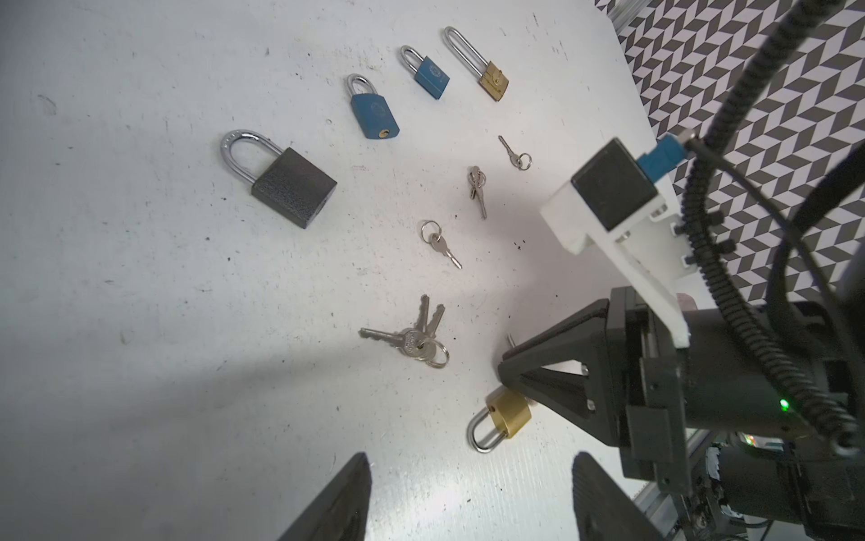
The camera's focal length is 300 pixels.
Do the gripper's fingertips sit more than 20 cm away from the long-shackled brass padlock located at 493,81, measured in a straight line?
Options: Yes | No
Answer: Yes
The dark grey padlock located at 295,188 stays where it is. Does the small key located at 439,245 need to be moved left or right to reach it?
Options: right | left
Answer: left
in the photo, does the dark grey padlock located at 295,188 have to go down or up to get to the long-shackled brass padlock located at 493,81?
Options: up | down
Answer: up
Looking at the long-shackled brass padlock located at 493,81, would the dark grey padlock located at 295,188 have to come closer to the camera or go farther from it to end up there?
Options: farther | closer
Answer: farther
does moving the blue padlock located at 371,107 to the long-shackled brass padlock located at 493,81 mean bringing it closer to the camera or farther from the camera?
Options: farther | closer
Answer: farther
